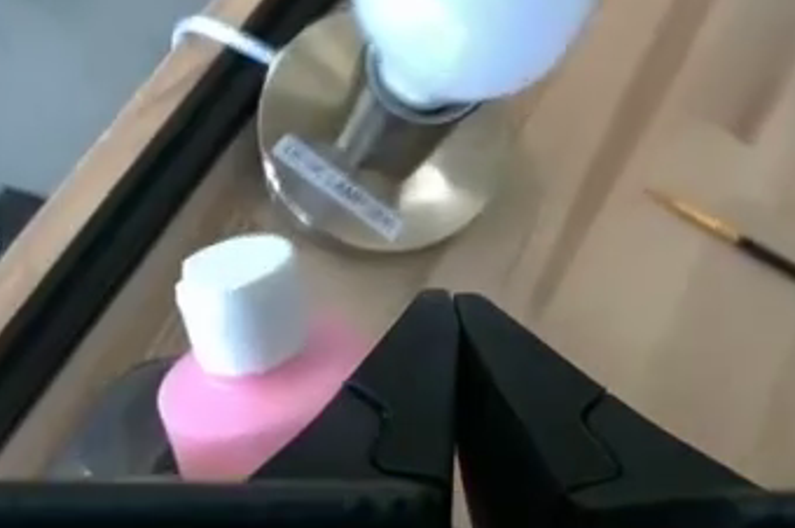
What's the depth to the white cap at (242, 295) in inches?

about 6.3 in

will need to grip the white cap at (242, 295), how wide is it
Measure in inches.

about 1.0 in

